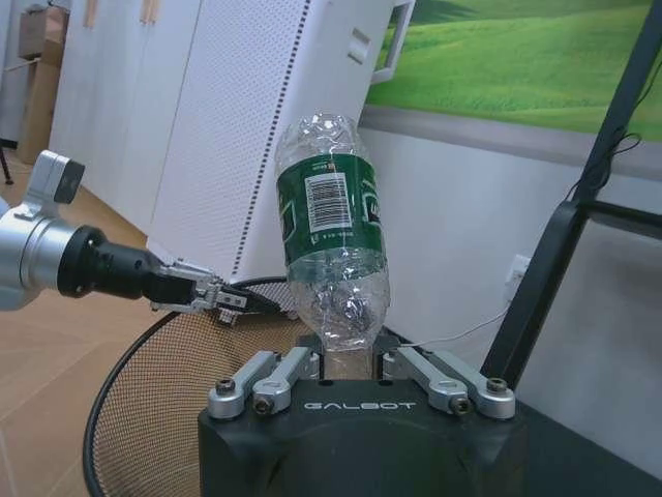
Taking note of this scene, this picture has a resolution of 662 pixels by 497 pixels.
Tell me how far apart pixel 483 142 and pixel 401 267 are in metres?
0.458

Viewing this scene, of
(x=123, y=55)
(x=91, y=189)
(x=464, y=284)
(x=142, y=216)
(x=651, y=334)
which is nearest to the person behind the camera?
(x=651, y=334)

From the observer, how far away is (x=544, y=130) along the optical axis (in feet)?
3.497

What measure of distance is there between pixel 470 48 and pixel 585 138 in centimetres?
45.3

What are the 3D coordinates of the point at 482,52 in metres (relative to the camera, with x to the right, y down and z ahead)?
(0.466, -0.595, 1.193)

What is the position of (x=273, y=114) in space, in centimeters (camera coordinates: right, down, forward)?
(-13.1, -34.4, 100.8)

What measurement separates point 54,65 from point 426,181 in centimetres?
237.3

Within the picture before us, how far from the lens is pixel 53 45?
91.03 inches

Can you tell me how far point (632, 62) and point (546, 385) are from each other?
30.09 inches

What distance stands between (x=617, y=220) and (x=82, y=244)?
33.69 inches

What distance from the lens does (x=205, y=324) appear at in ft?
1.271

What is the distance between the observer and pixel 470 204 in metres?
1.194

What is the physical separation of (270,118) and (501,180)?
659mm

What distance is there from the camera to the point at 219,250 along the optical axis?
1.130 metres

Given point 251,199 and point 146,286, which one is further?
point 251,199

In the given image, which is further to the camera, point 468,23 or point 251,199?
point 468,23

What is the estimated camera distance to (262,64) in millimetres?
1050

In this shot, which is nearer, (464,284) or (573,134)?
(573,134)

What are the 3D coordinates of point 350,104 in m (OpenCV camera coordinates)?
(0.068, -0.417, 1.137)

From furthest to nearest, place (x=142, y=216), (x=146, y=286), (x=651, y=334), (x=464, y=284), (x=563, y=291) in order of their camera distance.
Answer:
(x=142, y=216) > (x=464, y=284) > (x=563, y=291) > (x=651, y=334) > (x=146, y=286)

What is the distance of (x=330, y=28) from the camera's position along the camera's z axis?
39.18 inches

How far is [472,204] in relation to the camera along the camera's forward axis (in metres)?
1.189

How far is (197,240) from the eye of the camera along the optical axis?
121.3cm
